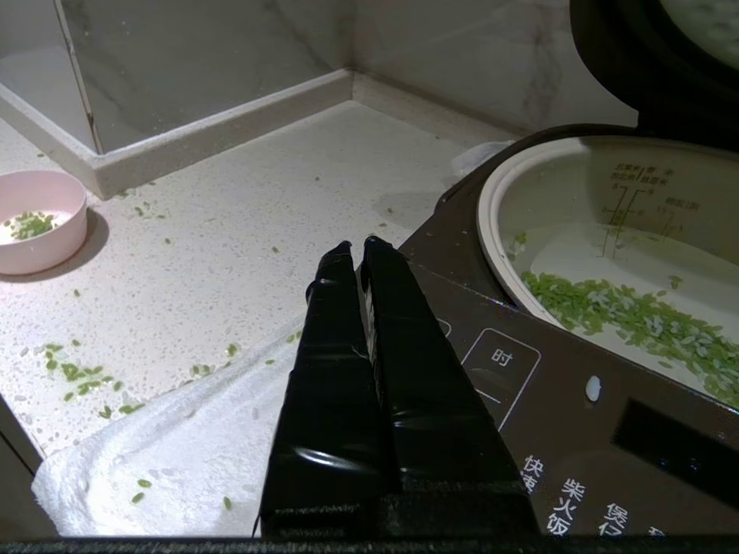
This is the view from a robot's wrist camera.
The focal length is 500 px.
Is the white towel at pixel (178, 446) farther from the camera than the surface at (138, 266)? Return a boolean. false
Given the pale pink bowl at pixel (25, 250) and the rice cooker at pixel (601, 401), return the one farther from the camera. That would be the pale pink bowl.
Taking depth into account, what's the distance between the surface at (138, 266) and the pale pink bowl at pixel (25, 250)? Somewhere around 0.092 metres.
nearer the camera? the surface at (530, 241) or the surface at (350, 56) That would be the surface at (530, 241).
From where this photo was taken, how far away is the surface at (242, 498)? I'd say 0.297 metres.
What's the distance to the surface at (44, 265) from the camera position? Roughly 0.419 metres from the viewpoint.
Estimate the distance from the camera to the surface at (416, 92). That's 0.702 metres.
